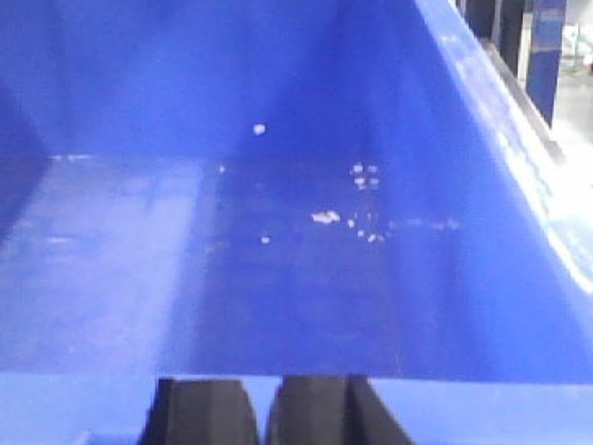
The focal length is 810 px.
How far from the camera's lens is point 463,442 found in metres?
0.140

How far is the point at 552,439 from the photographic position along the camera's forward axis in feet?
0.466

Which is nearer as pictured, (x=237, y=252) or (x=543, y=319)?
(x=543, y=319)

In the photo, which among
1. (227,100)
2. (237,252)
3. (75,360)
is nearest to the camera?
(75,360)

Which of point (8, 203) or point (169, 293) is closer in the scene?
point (169, 293)

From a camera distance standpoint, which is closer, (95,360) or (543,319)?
(543,319)

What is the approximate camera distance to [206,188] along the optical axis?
577mm

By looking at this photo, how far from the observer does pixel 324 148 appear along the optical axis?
0.614 m

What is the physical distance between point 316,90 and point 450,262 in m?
0.295

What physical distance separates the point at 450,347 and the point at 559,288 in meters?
0.133

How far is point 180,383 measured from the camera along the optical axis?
4.36 inches

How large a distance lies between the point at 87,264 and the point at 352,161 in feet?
0.720

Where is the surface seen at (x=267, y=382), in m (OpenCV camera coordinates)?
(-0.005, 0.026, 0.133)

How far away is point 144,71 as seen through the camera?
1.921 feet

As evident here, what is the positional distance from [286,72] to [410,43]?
0.617 feet

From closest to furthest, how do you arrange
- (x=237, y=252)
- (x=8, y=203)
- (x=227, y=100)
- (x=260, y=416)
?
(x=260, y=416) → (x=237, y=252) → (x=8, y=203) → (x=227, y=100)

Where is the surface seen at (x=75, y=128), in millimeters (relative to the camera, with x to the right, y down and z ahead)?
(-168, -72, 608)

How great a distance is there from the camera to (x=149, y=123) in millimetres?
605

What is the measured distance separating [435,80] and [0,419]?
0.841 feet

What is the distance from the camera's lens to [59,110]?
60.1 cm

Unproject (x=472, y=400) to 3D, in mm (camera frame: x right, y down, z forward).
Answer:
(32, 32, 149)

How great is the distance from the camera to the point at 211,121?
60.5 centimetres
